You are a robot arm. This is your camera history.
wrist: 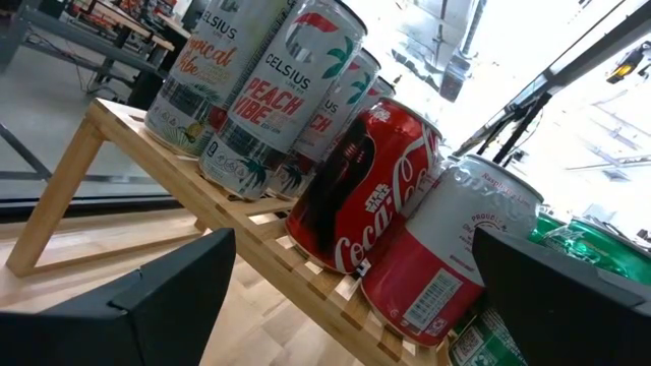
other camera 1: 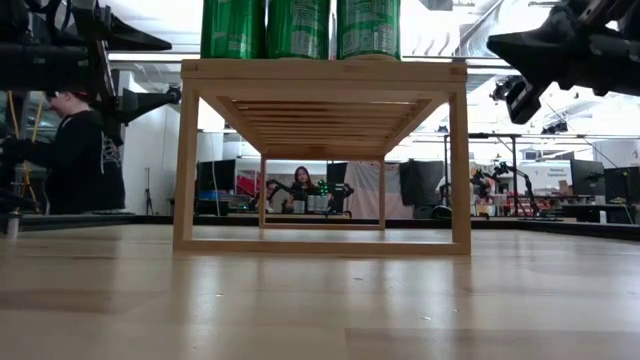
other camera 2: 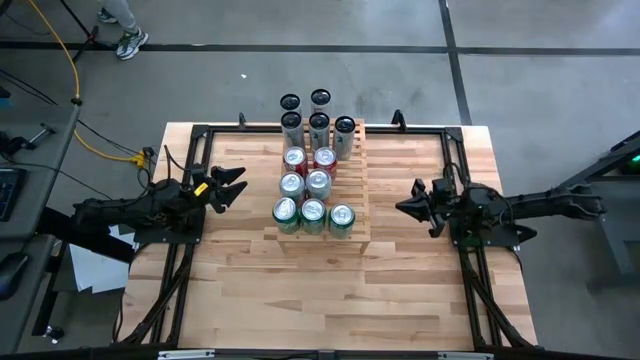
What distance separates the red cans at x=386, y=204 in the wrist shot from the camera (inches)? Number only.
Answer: 8.8
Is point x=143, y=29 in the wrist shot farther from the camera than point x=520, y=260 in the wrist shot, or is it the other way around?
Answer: point x=143, y=29 in the wrist shot
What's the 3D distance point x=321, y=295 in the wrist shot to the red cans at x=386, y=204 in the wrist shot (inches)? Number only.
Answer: 2.9
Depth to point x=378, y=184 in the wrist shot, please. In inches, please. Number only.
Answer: 8.6
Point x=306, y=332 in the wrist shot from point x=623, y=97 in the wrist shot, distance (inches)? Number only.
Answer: 170.1
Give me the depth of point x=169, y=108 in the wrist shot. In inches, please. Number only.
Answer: 9.7
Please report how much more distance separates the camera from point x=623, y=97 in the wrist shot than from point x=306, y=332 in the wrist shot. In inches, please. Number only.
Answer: 112.6
